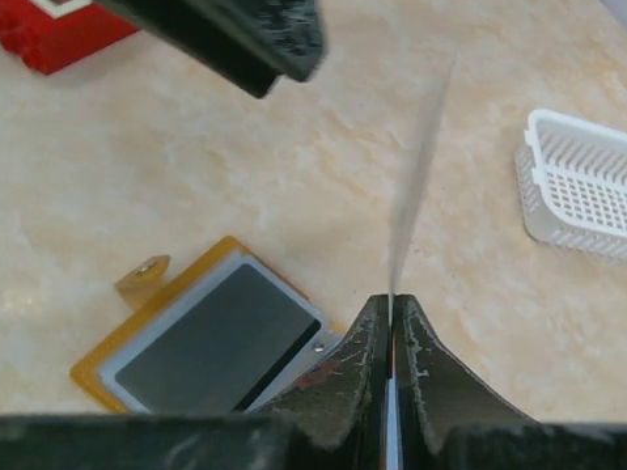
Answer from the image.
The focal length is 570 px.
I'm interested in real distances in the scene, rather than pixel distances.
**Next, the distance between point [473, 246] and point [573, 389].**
0.111 metres.

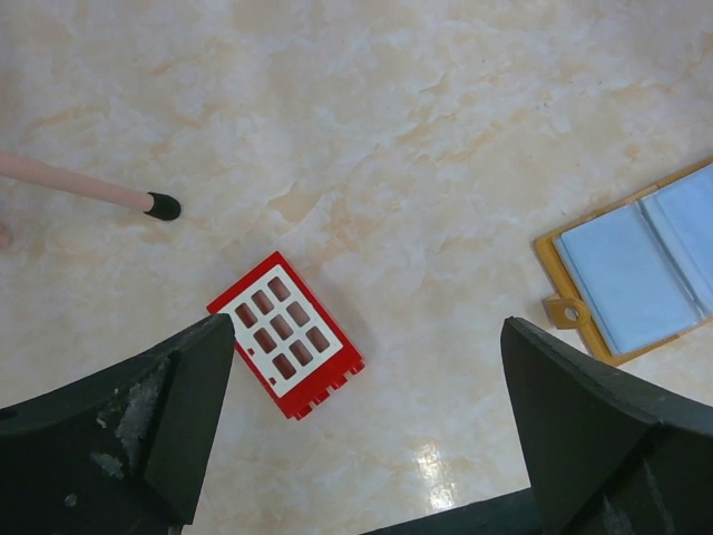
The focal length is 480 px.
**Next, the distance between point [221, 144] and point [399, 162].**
0.145 metres.

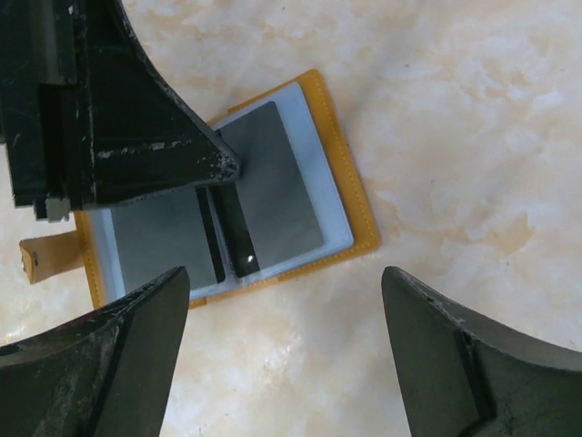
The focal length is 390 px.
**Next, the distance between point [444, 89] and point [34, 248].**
0.216 metres.

